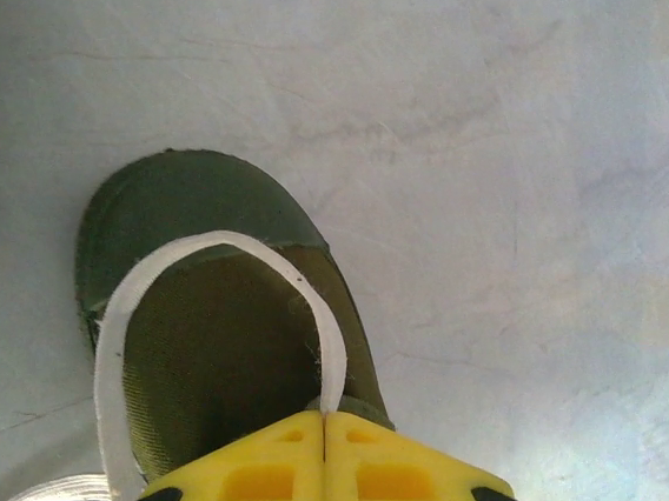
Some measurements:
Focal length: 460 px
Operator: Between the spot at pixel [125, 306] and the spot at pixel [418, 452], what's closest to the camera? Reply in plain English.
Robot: The spot at pixel [418, 452] is in front.
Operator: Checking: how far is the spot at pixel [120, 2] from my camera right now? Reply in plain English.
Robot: It's about 17.0 cm away.
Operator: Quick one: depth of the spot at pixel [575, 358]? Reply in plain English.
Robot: The spot at pixel [575, 358] sits about 36.2 cm away.
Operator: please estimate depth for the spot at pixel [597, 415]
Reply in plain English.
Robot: Maybe 38.7 cm.
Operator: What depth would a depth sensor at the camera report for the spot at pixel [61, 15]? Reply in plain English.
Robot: It's 15.9 cm away.
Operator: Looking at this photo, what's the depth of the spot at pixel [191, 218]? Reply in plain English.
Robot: Looks like 15.4 cm.
